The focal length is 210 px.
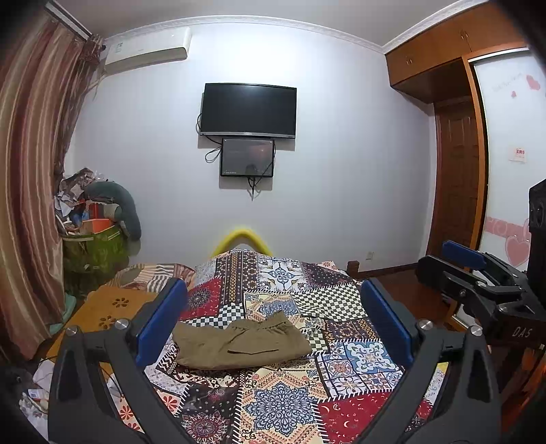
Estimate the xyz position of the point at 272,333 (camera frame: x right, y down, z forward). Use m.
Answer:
(-0.004, 0.287, 0.478)

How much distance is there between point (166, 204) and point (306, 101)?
1424 millimetres

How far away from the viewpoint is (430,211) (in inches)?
77.24

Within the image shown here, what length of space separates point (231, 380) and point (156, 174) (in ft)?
5.142

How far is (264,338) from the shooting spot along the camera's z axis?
0.449m

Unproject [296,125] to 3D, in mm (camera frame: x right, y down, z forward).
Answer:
(178, -765, 1575)

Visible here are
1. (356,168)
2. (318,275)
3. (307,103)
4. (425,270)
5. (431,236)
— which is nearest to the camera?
(425,270)

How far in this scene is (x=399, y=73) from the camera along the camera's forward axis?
143.6 centimetres

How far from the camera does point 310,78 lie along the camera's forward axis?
1506 mm

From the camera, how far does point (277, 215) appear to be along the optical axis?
169.9cm

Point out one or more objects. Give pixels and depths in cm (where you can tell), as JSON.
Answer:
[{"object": "TV", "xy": [247, 111], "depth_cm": 142.1}, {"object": "patchwork bedspread", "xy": [283, 403]}, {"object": "wooden door", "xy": [457, 178]}]

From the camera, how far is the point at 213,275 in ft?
2.744

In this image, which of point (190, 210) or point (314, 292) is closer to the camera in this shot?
point (314, 292)

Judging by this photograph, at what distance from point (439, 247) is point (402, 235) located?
0.515 meters

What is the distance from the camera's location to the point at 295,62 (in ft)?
4.768

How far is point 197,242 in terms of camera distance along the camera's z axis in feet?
5.325

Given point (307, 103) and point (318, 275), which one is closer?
point (318, 275)

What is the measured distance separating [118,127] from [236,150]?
1114 mm
